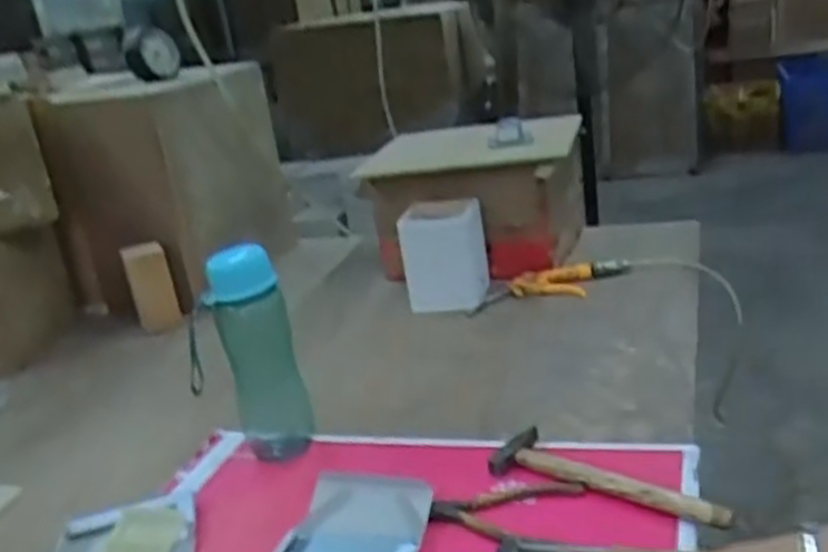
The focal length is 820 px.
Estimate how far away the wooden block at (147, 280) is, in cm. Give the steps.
Edge pixels: (139, 243), (164, 330)
Physical span across the view ≈ 14.6 cm
Span in the image = √((164 - 139)² + (330 - 243)²) = 91 px
Depth = focal length · physical span / span in the image = 820 · 14.6 / 91 = 131.6 cm
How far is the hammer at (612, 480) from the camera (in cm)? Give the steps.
Edge pixels: (491, 454), (732, 511)
Physical span across the view ≈ 24.1 cm
Span in the image = √((732 - 491)² + (511 - 454)²) = 248 px
Depth = focal length · physical span / span in the image = 820 · 24.1 / 248 = 79.7 cm
